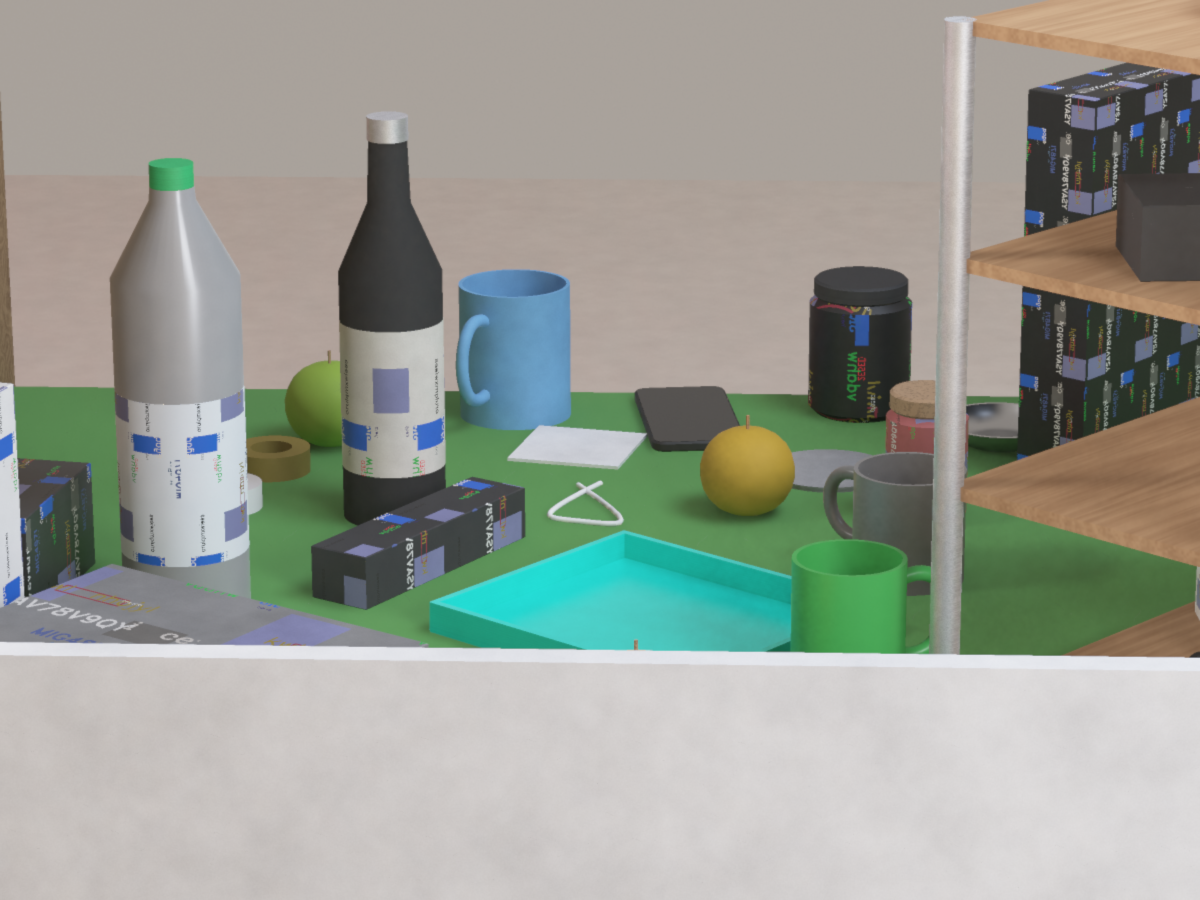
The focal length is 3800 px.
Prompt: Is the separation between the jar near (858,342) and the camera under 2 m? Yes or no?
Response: no

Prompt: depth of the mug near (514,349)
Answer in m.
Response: 3.00 m

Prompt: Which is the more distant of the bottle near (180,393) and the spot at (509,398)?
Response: the spot at (509,398)

